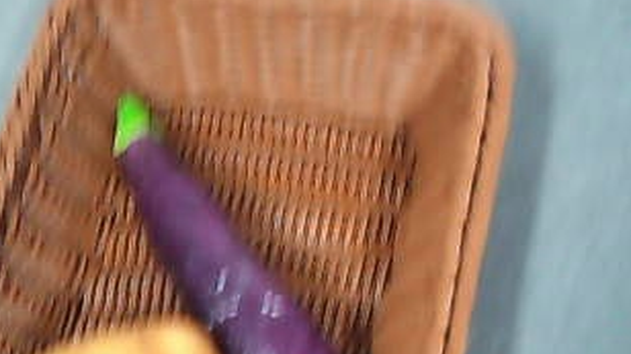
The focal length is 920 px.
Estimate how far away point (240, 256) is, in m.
0.354
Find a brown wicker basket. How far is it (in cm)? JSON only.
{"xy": [339, 109], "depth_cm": 41.4}
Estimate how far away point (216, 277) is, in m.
0.351
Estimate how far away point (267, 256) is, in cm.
40.1
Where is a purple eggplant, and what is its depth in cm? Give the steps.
Position in the image: (275, 348)
Edges: (182, 290), (242, 244)
Apparent span = sqrt((242 - 182)^2 + (290 - 244)^2) = 76 px
Physical span: about 2.9 cm
Distance from the camera = focal length * physical span / apparent span = 920 * 2.9 / 76 = 35.1 cm
